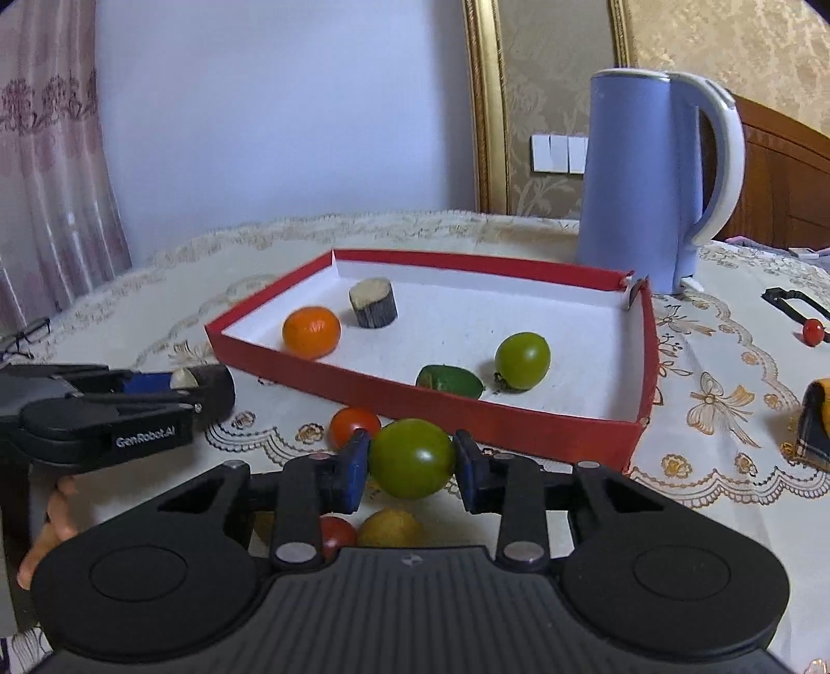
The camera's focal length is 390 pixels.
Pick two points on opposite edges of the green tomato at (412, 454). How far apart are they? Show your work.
Physical size ≈ 2.8 cm
Edge pixels: (412, 419), (412, 499)
Apparent size = 499 − 419 = 80 px
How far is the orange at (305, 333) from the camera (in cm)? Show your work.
Physical size ≈ 4.4 cm
Edge pixels: (282, 333), (340, 333)
Apparent size = 340 − 282 = 58 px
Distance from the camera = focal length × physical size / apparent size = 390 × 4.4 / 58 = 29.6 cm
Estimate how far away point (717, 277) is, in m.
0.370
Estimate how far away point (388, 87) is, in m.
0.828
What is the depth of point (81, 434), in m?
0.108
